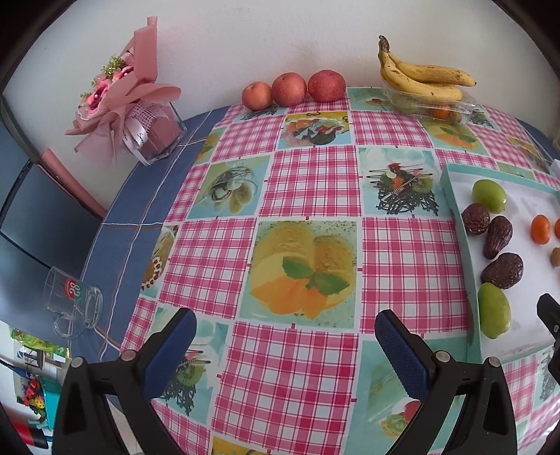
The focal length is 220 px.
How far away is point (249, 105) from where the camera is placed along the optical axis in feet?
1.302

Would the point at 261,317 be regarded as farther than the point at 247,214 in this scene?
No

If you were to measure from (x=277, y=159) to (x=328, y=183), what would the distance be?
0.308ft

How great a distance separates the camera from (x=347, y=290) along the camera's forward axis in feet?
0.641

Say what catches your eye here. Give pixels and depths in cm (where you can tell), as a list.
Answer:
- tray (455, 210): 17.6 cm
- glass mug (72, 301)
- glass vase (140, 116)

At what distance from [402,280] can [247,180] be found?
24.2 cm

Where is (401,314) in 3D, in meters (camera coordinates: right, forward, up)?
(0.108, 0.170, -0.062)

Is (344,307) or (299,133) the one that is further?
(299,133)

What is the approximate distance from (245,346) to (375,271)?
5.79 inches

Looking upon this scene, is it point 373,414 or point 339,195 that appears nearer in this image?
point 373,414

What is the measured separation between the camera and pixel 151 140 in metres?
0.384

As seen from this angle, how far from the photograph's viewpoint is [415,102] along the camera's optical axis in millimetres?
250

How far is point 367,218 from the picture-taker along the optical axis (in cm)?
22.4

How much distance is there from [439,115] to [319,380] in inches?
17.91

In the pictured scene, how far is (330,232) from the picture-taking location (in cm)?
22.8

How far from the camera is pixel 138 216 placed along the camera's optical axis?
1.150ft

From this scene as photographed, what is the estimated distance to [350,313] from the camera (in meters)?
0.185

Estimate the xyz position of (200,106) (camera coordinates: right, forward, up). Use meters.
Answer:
(-0.238, 0.488, 0.401)
